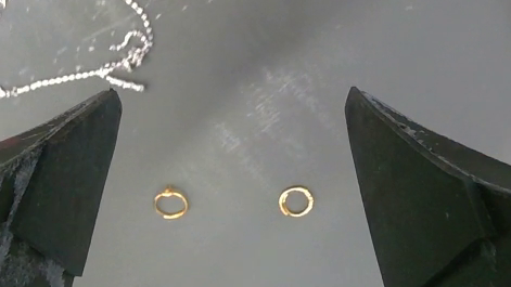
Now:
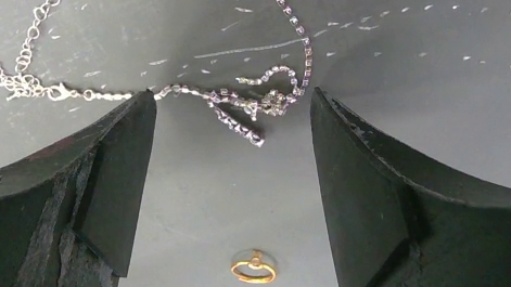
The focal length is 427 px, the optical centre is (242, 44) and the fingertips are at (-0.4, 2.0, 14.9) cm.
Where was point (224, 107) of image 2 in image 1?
[111, 74]
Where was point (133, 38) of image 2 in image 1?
[44, 39]
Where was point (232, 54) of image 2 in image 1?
[103, 32]
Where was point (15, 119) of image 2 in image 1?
out of view
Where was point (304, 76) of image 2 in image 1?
[148, 33]
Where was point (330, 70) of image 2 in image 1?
[162, 25]
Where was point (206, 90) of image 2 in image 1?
[97, 68]
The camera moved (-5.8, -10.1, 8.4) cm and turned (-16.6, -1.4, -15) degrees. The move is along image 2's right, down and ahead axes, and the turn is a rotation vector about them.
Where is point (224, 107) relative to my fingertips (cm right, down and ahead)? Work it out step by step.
In image 1: (111, 74)
Lens distortion: small
With the camera's turn undone = (111, 74) rotated by (16.6, 1.4, 15) degrees = (131, -85)
Shift in y = -85 - 107 = -192 px
Pixels from centre = -85 - 44 = -129 px
Depth = (focal length * move down - pixels from centre * move ahead) / shift = (427 * (-10.1) - (-129) * 8.4) / (-192) = (-4312.7 - (-1083.6)) / (-192) = -3229.1 / (-192) = 16.8 cm
Right of the camera = (x - centre x) * depth / focal length = (224 - 242) * 16.8 / 427 = -0.7 cm
Down from the camera = (y - centre y) * depth / focal length = (107 - 44) * 16.8 / 427 = 2.5 cm
From the fingertips = (right, down, depth) - fingertips = (-0.7, 2.5, 16.8) - (-0.4, 2.0, 14.9) = (-0.3, 0.5, 1.9) cm
Would closing now pinch that exact spot? maybe
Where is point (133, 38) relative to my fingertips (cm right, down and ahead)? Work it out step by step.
In image 1: (44, 39)
Lens distortion: small
With the camera's turn undone = (44, 39) rotated by (16.6, 1.4, 15) degrees = (69, -141)
Shift in y = -141 - 38 = -179 px
Pixels from centre = -141 - 44 = -185 px
Depth = (focal length * move down - pixels from centre * move ahead) / shift = (427 * (-10.1) - (-185) * 8.4) / (-179) = (-4312.7 - (-1554)) / (-179) = -2758.7 / (-179) = 15.4 cm
Right of the camera = (x - centre x) * depth / focal length = (133 - 242) * 15.4 / 427 = -3.9 cm
Down from the camera = (y - centre y) * depth / focal length = (38 - 44) * 15.4 / 427 = -0.2 cm
From the fingertips = (right, down, depth) - fingertips = (-3.9, -0.2, 15.4) - (-0.4, 2.0, 14.9) = (-3.5, -2.2, 0.5) cm
Would closing now pinch that exact spot? no
